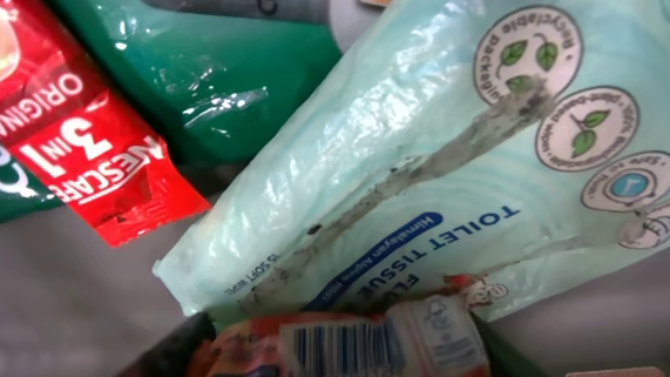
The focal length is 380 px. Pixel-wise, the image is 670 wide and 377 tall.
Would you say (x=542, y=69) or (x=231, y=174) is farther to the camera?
(x=231, y=174)

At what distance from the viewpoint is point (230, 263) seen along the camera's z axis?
8.7 cm

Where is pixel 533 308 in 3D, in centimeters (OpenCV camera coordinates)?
(5.9, 3.6, 11.2)

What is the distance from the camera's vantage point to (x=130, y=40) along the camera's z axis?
0.07 metres

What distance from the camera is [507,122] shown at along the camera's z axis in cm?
6.1

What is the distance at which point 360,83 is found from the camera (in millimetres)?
65

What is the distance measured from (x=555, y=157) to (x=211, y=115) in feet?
0.22

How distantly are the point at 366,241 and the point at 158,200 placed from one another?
52 mm

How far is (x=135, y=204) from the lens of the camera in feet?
0.31

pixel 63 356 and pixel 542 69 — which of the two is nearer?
pixel 542 69

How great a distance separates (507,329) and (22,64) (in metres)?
0.14

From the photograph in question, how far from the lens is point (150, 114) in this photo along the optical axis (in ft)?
0.28

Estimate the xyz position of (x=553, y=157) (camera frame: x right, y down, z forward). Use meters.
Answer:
(0.037, -0.005, 0.064)

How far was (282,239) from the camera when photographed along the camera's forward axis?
8.0cm

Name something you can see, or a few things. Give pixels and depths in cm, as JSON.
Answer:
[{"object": "red Nescafe sachet", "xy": [88, 137], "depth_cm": 8.1}, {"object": "green bag", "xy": [217, 79], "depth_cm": 8.0}, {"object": "pale green toilet tissue pack", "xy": [428, 161], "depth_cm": 6.7}, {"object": "black barcode", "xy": [337, 349], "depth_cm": 7.2}, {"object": "orange packet", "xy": [310, 372], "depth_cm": 6.8}]

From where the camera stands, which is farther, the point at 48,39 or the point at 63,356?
the point at 63,356

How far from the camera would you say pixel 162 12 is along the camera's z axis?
7.3 cm

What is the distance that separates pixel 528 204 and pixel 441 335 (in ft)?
0.11
